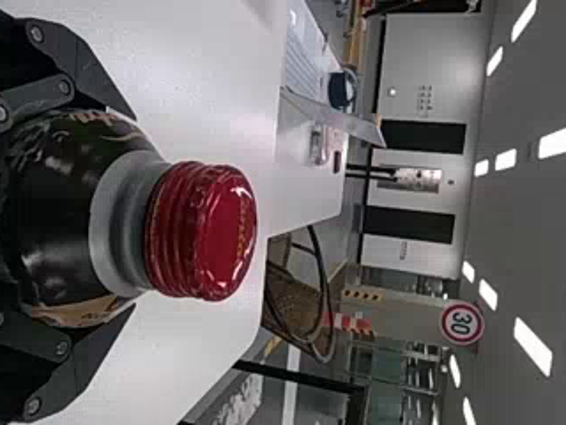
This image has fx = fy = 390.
Q: What's the distance from my viewpoint to the spot at x=253, y=309? (Unit: centimeters) No need to be exact. Number only.
A: 53
Q: Between the spot at x=253, y=309 and the spot at x=416, y=225, how far is it? (Unit: centimeters) No need to be exact. Number only.
A: 864
Q: farther from camera: the spot at x=529, y=94 or the spot at x=416, y=225?
A: spot at x=416, y=225
Q: Which has the lower depth value, the spot at x=474, y=319 or the spot at x=522, y=85?
A: spot at x=474, y=319
Q: Please tell me the depth of the spot at x=130, y=54 as seen from the camera. (Unit: centimeters) No need to be exact. Number only.
A: 25
Q: Quick one: depth of the spot at x=271, y=309? (Unit: centimeters) No need to be exact. Number only.
A: 113
